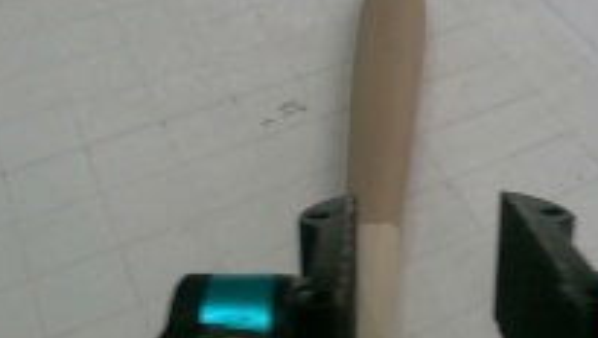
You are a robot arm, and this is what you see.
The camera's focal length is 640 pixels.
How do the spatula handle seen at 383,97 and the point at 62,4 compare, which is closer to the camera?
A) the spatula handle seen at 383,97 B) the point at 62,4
A
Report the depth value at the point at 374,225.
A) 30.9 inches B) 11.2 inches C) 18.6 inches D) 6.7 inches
D
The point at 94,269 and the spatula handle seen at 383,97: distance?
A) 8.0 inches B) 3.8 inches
B
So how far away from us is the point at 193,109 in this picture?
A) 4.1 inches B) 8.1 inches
B
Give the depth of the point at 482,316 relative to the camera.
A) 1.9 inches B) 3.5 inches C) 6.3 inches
C
